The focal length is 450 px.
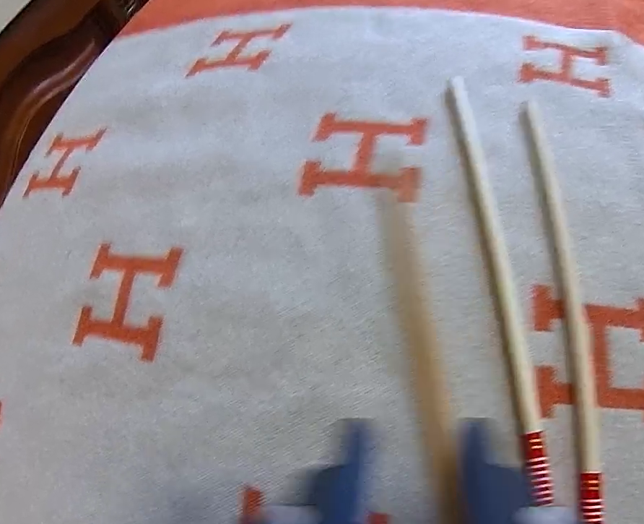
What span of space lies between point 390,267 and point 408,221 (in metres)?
0.019

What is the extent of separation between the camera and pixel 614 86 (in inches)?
6.81

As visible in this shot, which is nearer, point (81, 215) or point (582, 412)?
point (582, 412)

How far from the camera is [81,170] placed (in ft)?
0.695

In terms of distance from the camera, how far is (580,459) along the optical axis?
0.104m

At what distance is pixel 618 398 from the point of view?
0.364 ft

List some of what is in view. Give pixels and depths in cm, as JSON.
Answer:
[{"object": "darker bamboo chopstick", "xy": [421, 338], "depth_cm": 13.4}]

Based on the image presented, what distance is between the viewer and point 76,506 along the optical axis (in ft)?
0.428

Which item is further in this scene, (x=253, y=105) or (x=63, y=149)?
(x=63, y=149)

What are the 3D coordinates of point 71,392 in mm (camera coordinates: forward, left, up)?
(152, 103, -47)

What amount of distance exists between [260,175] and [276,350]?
0.074 m

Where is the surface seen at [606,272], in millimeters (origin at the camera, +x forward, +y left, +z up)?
(131, -97, -1)

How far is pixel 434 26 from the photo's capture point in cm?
21.2

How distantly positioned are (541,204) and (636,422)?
0.085 meters

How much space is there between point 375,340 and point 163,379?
0.248 feet

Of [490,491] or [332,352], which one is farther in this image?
[332,352]

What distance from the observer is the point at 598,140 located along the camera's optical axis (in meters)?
0.159

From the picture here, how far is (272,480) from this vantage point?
0.403 feet
